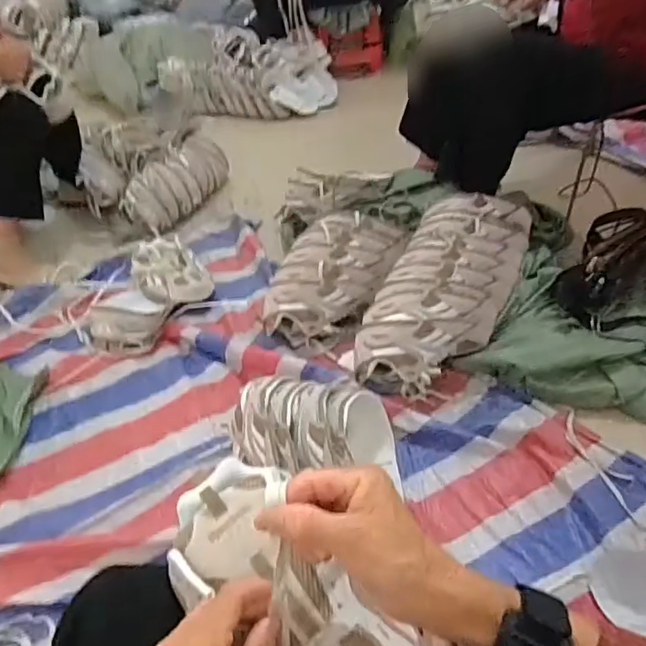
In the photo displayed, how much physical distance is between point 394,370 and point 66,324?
74.2cm

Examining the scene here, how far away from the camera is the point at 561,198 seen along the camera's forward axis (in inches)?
55.26

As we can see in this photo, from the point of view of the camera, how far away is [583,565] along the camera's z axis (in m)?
0.763

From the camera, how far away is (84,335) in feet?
3.842

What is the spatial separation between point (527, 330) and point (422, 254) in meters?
0.249

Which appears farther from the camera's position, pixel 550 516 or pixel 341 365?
pixel 341 365

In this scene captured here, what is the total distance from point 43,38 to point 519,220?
2.249m

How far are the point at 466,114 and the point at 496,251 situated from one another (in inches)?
13.97

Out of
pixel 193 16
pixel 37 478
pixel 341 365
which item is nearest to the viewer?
pixel 37 478

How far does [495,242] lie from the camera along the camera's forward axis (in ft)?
3.834

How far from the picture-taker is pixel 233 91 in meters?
1.961

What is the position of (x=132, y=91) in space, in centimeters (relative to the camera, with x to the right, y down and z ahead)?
(-68.5, -83.1, 200.9)

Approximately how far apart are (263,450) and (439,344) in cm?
35.8

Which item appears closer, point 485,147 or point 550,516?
point 550,516

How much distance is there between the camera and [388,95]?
1.934 metres

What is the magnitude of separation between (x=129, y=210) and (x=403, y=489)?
3.257 ft

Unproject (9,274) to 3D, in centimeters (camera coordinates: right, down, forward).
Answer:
(-77.8, -11.8, 135.3)

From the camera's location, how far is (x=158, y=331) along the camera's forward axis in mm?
1150

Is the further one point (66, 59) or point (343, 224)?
point (66, 59)

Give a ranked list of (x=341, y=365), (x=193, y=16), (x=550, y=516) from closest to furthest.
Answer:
(x=550, y=516) → (x=341, y=365) → (x=193, y=16)

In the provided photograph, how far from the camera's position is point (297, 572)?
38.7 centimetres

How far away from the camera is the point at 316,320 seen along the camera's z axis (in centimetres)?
109.4

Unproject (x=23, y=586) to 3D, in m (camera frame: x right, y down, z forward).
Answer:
(-0.451, 0.396, 0.795)
